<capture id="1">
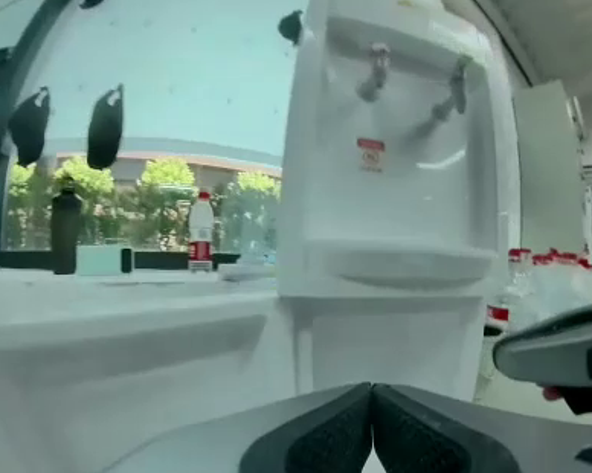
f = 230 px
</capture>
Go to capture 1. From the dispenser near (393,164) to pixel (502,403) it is seventy-nine centimetres.
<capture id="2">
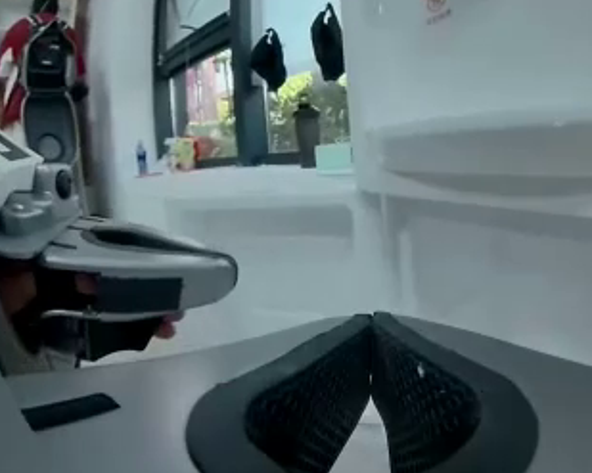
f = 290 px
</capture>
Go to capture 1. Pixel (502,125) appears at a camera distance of twenty-four centimetres.
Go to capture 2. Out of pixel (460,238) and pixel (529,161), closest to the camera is pixel (529,161).
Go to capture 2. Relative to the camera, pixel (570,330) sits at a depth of fifteen centimetres.
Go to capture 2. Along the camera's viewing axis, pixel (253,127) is one hundred twenty-two centimetres out.
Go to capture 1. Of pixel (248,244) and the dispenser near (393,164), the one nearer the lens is the dispenser near (393,164).
